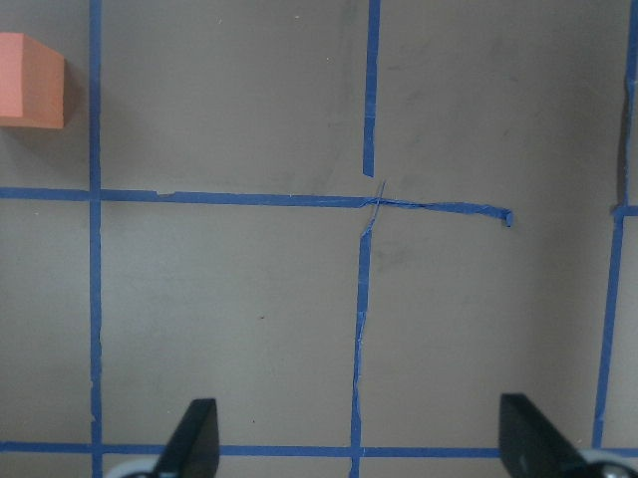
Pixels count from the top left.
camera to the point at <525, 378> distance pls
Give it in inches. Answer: Roughly 17.6in.
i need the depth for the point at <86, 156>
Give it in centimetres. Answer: Roughly 41.3cm.
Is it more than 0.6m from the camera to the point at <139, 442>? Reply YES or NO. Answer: NO.
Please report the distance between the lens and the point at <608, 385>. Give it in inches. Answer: Roughly 17.8in.
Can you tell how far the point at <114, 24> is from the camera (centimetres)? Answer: Roughly 40.2cm.
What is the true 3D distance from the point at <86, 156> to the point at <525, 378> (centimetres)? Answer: Roughly 46.2cm.
